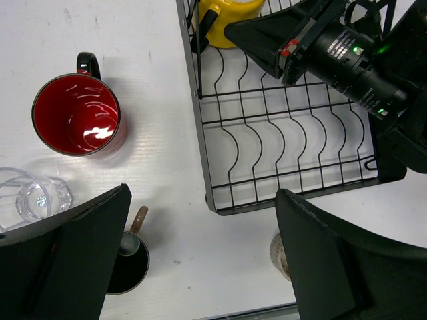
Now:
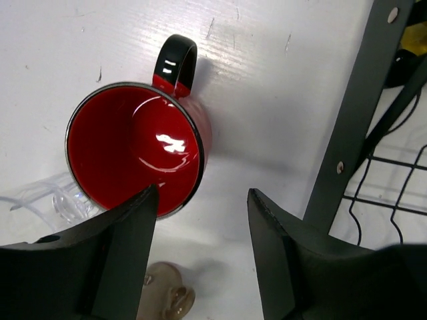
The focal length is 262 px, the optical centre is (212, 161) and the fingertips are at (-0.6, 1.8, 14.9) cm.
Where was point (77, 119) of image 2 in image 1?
[40, 100]
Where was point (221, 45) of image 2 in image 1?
[114, 68]
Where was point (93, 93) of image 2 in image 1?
[47, 83]
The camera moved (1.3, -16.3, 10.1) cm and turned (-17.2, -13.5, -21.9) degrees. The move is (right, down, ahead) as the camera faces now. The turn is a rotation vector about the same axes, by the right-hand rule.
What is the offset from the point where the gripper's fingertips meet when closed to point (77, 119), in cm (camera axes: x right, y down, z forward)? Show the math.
Match in image 1: (40, 100)
Lens distortion: small
Without the rotation = (40, 100) rotated by (17.2, 13.5, 21.9) degrees = (148, -32)
Shift in y = -32 - 119 = -151 px
Pixels from centre = -32 - 161 = -193 px
Depth = (focal length * move down - pixels from centre * move ahead) / shift = (262 * (-16.3) - (-193) * 10.1) / (-151) = (-4270.6 - (-1949.3)) / (-151) = -2321.3 / (-151) = 15.4 cm
Right of the camera = (x - centre x) * depth / focal length = (77 - 212) * 15.4 / 262 = -7.9 cm
Down from the camera = (y - centre y) * depth / focal length = (119 - 161) * 15.4 / 262 = -2.5 cm
From the fingertips = (right, down, depth) - fingertips = (-7.9, -2.5, 15.4) - (-0.6, 1.8, 14.9) = (-7.3, -4.3, 0.5) cm
Between the fingers? no
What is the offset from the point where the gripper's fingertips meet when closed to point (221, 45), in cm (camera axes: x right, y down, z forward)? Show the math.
Match in image 1: (114, 68)
Lens distortion: small
Without the rotation = (114, 68) rotated by (17.2, 13.5, 21.9) degrees = (230, -50)
Shift in y = -50 - 45 = -95 px
Pixels from centre = -50 - 161 = -211 px
Depth = (focal length * move down - pixels from centre * move ahead) / shift = (262 * (-16.3) - (-211) * 10.1) / (-95) = (-4270.6 - (-2131.1)) / (-95) = -2139.5 / (-95) = 22.5 cm
Right of the camera = (x - centre x) * depth / focal length = (221 - 212) * 22.5 / 262 = 0.8 cm
Down from the camera = (y - centre y) * depth / focal length = (45 - 161) * 22.5 / 262 = -10.0 cm
From the fingertips = (right, down, depth) - fingertips = (0.8, -10.0, 22.5) - (-0.6, 1.8, 14.9) = (1.4, -11.8, 7.6) cm
Between the fingers? no
